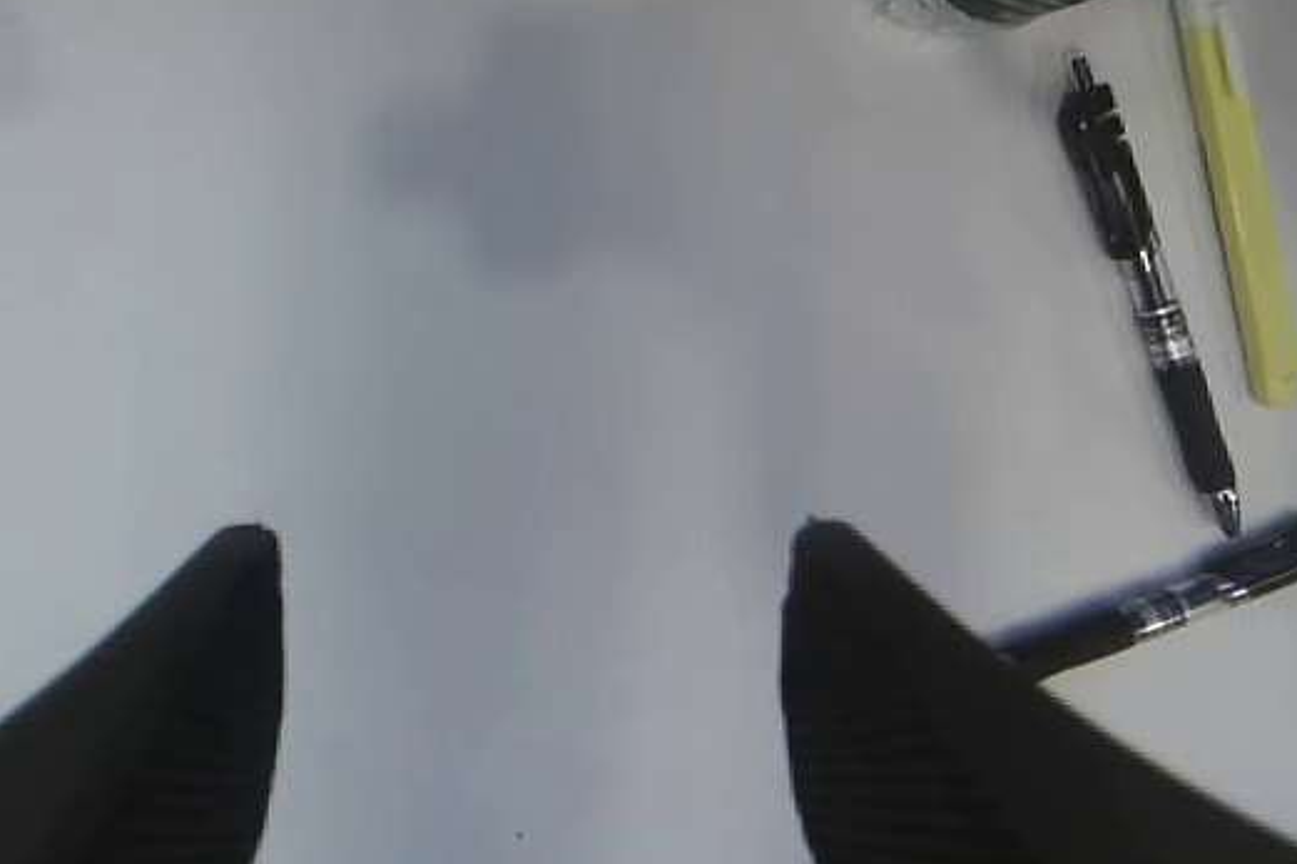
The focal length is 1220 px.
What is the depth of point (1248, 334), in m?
0.36
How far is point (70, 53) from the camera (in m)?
0.27
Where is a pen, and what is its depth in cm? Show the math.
Location: (1091, 125)
Edge pixels: (1071, 66), (1227, 536)
Span in pixels = sqrt((1227 - 1071)^2 + (536 - 66)^2) = 495 px
Actual span ≈ 14.4 cm
Depth = focal length * actual span / span in pixels = 1220 * 14.4 / 495 = 35.5 cm
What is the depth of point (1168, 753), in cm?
35.8
